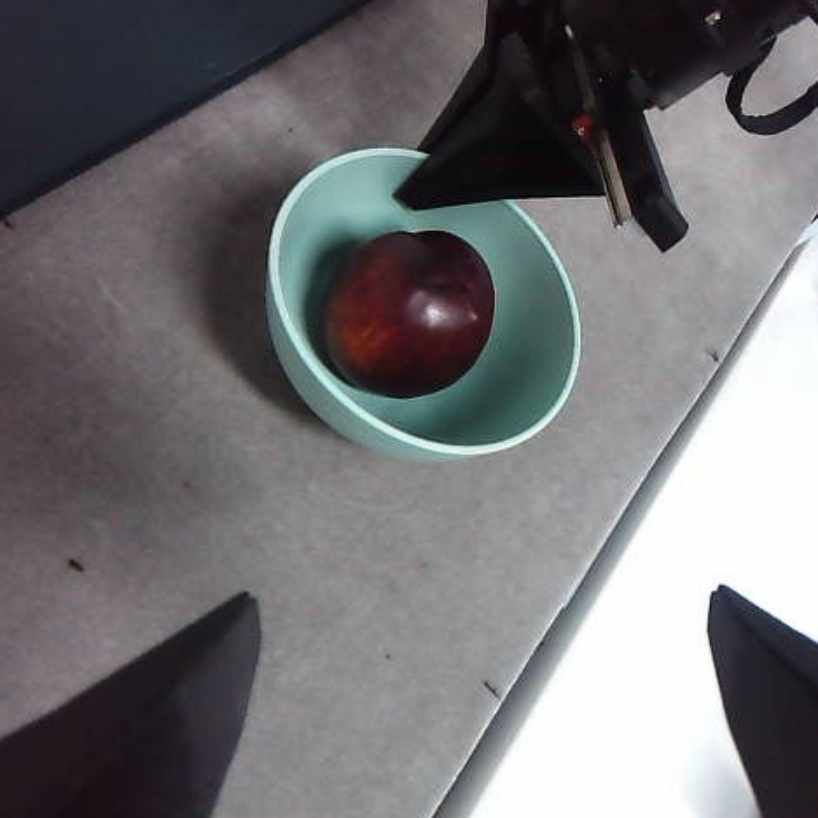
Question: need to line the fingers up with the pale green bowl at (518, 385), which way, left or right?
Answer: Should be right.

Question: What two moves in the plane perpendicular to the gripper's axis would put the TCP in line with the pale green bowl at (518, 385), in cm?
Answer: Move the gripper 1.2 cm right and 2.8 cm down.

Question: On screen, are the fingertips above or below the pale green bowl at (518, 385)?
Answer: The fingertips appear below the pale green bowl at (518, 385) in the picture.

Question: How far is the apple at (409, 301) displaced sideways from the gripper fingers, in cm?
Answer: 2.8 cm left, roughly.

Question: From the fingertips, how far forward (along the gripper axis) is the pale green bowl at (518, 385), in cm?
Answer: Around 19.9 cm forward.

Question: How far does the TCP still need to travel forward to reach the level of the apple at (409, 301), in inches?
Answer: 6.8 in.

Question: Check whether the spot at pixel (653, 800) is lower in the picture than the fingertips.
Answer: Yes.

